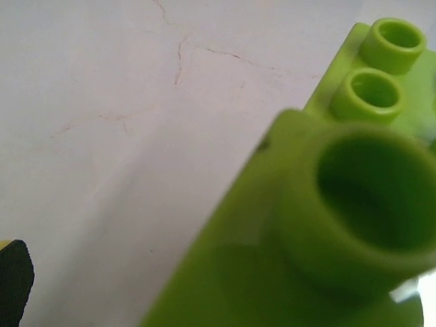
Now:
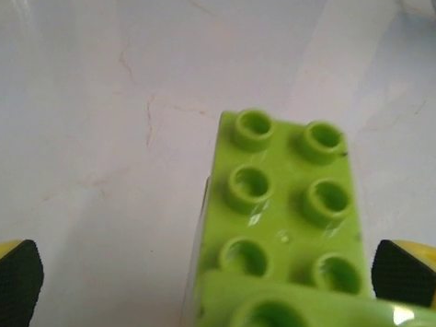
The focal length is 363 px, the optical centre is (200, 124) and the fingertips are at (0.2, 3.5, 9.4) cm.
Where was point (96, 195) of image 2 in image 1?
[116, 130]
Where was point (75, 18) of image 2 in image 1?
out of view
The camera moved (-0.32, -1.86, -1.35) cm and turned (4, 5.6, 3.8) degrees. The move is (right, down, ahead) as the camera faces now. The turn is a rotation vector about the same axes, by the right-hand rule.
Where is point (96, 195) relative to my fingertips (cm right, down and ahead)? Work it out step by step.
In image 1: (116, 130)
Lens distortion: small
Without the rotation = (116, 130) rotated by (-4, -5.6, -3.8) degrees = (79, 163)
Disparity in y = 163 - 195 = -32 px
Pixels from centre = 163 - 124 = 39 px
Depth = (focal length × move down - pixels from centre × move ahead) / disparity = (363 × (-1.86) - 39 × (-1.35)) / (-32) = (-675.18 - (-52.65)) / (-32) = -622.53 / (-32) = 19.5 cm
Right of the camera = (x - centre x) × depth / focal length = (96 - 200) × 19.5 / 363 = -5.6 cm
Down from the camera = (y - centre y) × depth / focal length = (195 - 124) × 19.5 / 363 = 3.8 cm
From the fingertips = (right, down, depth) - fingertips = (-5.6, 3.8, 19.5) - (0.2, 3.5, 9.4) = (-5.8, 0.3, 10.1) cm
If I closed now, would that point be between the fingertips? no
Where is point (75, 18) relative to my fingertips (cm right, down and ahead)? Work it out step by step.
In image 1: out of view, so can't triangulate
Depth ≈ 29.4 cm
Right of the camera = (x - centre x) × depth / focal length = (75 - 200) × 29.4 / 363 = -10.1 cm
Down from the camera = (y - centre y) × depth / focal length = (18 - 124) × 29.4 / 363 = -8.6 cm
From the fingertips = (right, down, depth) - fingertips = (-10.1, -8.6, 29.4) - (0.2, 3.5, 9.4) = (-10.3, -12.1, 20.0) cm
If I closed now, would that point be between the fingertips? no
